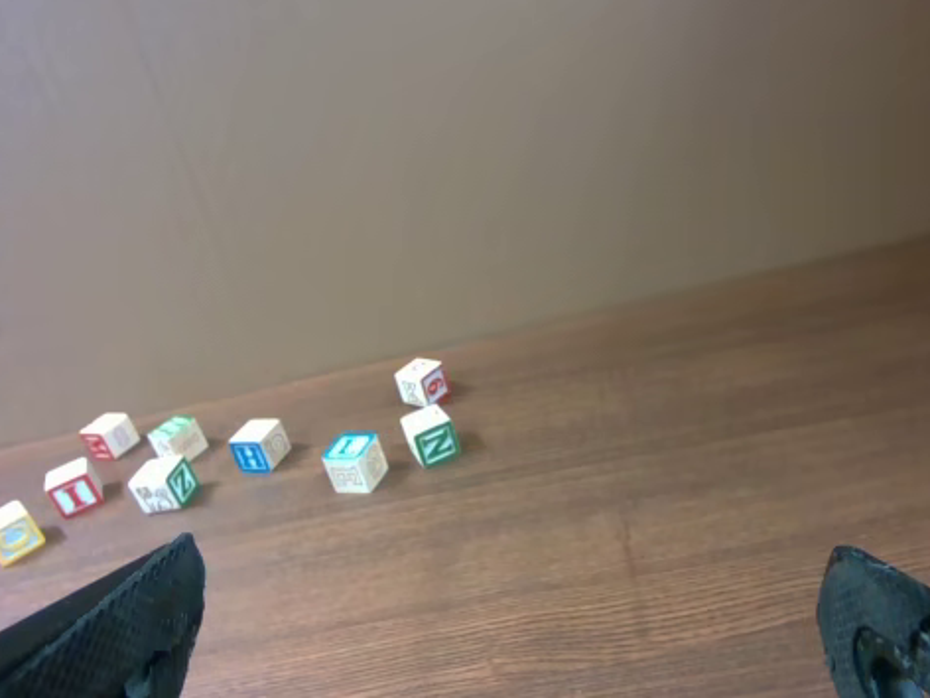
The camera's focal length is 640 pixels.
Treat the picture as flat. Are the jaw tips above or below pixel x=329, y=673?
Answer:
Above.
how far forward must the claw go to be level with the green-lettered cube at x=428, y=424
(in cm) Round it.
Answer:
32cm.
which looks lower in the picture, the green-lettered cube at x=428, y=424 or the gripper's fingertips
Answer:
The gripper's fingertips.
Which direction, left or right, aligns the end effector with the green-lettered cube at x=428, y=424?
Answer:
Left.
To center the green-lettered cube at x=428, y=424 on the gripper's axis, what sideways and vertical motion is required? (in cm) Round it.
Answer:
6cm to the left, then 17cm down.
